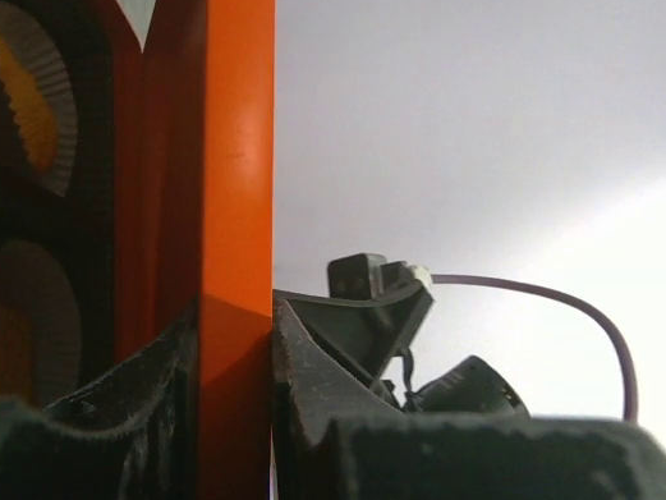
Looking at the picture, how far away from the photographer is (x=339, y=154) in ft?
2.121

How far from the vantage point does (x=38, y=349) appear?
9.27 inches

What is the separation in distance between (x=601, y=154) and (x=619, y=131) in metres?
0.035

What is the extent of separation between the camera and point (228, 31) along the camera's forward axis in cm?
11.4

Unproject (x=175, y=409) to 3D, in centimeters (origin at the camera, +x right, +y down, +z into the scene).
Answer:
(-2.4, 2.4, 8.2)

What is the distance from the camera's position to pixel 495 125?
26.11 inches

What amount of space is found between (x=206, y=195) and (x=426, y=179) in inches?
22.08

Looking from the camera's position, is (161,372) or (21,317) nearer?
(161,372)

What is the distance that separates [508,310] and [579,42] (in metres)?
0.326

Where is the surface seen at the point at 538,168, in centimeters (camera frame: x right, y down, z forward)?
(23.3, -9.4, 66.3)

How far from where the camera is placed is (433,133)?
2.156 ft

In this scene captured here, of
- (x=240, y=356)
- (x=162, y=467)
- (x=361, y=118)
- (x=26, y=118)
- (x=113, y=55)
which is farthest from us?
(x=361, y=118)

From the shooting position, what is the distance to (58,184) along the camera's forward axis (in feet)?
0.830

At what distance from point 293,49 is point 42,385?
0.520 m

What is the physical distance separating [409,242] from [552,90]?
0.806 ft

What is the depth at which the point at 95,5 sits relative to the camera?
0.250 metres

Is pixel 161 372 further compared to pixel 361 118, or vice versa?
pixel 361 118

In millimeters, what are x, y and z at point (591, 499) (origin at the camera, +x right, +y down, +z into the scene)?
(15, 14, 33)

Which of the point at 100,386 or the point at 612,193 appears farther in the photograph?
the point at 612,193

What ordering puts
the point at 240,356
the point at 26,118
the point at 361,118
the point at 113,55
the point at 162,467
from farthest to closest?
the point at 361,118 > the point at 113,55 > the point at 26,118 > the point at 240,356 > the point at 162,467

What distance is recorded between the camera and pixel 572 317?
653 millimetres

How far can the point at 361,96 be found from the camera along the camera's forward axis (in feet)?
2.145

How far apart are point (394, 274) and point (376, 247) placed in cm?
24.1
